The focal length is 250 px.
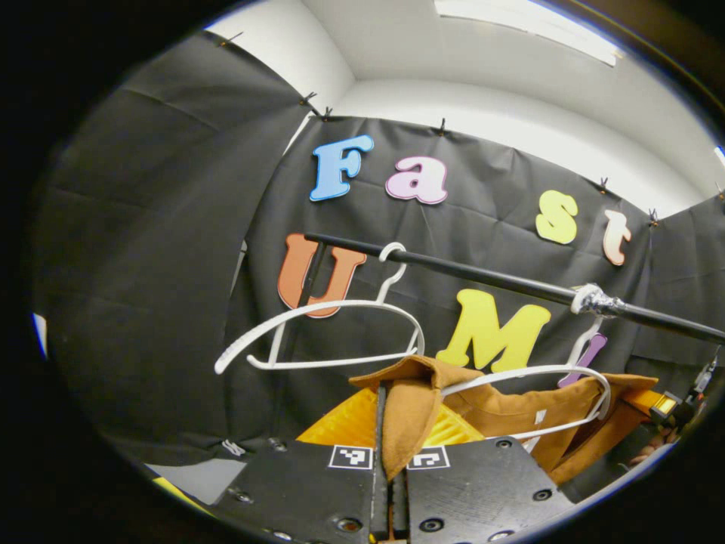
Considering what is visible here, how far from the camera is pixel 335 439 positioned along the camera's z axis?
0.250 ft

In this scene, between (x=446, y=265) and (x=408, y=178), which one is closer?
(x=446, y=265)

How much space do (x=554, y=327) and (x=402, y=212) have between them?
62.9cm

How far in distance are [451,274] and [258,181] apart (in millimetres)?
841

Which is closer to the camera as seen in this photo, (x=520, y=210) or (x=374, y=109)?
(x=520, y=210)

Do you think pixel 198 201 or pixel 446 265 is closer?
pixel 446 265

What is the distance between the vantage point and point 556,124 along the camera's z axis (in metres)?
0.957

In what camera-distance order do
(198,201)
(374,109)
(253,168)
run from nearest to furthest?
(198,201) < (253,168) < (374,109)

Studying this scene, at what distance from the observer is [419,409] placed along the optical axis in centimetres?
9.1

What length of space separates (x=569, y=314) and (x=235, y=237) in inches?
45.36

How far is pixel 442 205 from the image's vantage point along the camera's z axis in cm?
70.4

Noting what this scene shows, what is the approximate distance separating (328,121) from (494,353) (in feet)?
4.043

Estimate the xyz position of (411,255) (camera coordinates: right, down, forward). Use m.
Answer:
(0.055, -0.022, 0.275)

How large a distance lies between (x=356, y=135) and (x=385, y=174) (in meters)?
0.277

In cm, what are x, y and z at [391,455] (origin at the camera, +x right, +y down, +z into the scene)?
(0.7, 7.4, 6.3)

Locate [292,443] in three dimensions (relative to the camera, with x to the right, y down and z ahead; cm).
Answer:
(-2.9, 7.0, 6.5)

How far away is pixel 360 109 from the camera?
151.1 centimetres

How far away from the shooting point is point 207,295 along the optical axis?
73.4 centimetres

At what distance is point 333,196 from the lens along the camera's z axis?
787mm

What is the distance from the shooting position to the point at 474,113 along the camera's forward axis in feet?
3.911

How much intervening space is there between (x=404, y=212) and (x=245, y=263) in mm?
594

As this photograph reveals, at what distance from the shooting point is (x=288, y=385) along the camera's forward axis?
2.372ft

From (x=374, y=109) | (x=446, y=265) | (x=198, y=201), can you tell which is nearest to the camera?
(x=446, y=265)
